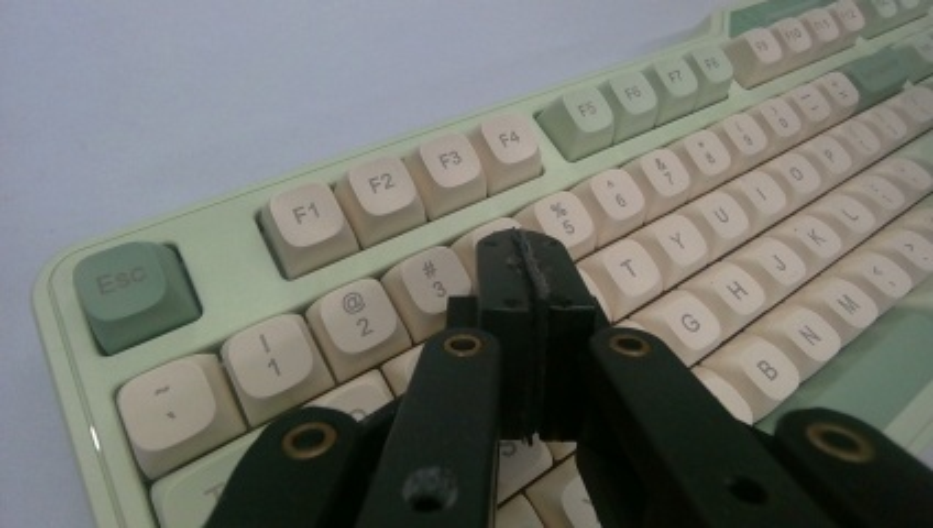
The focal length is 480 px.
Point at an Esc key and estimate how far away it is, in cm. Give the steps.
Pixel: (130, 291)
Opposite edges: (116, 247), (154, 338)
Apparent size = √((154 - 116)² + (338 - 247)²) = 99 px
True size ≈ 2.0 cm
Depth = focal length × true size / apparent size = 480 × 2.0 / 99 = 9.7 cm
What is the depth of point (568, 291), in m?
0.079
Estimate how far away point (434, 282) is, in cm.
10.7
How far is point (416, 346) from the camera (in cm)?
10.7
